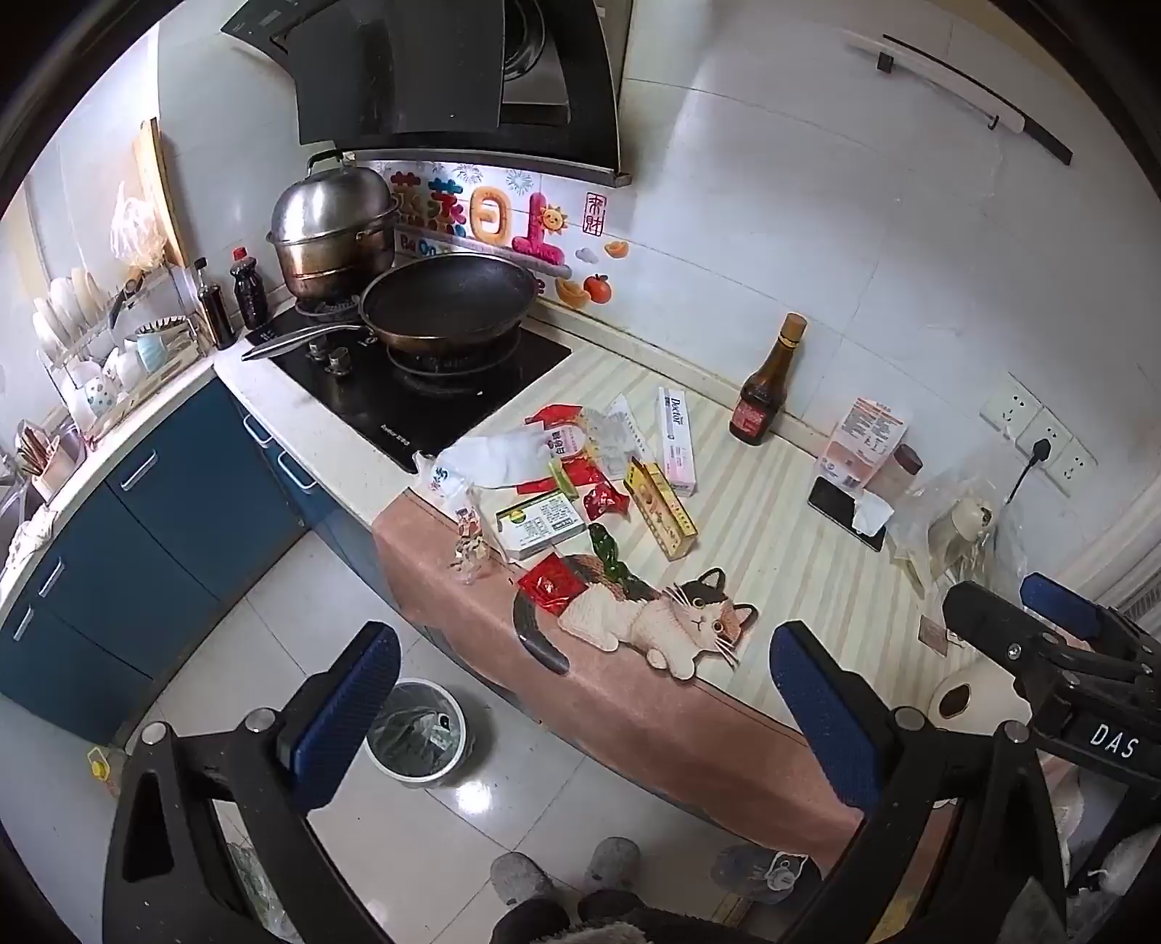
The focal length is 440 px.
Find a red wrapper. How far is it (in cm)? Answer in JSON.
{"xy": [550, 582], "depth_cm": 52.7}
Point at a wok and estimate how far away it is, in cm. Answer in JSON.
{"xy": [441, 306], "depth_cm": 74.3}
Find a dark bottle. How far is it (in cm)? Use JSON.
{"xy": [763, 394], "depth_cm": 65.1}
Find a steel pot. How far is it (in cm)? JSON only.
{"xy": [332, 224], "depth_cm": 65.0}
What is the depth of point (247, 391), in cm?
70.2
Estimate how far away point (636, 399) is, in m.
0.768
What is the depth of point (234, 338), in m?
0.792
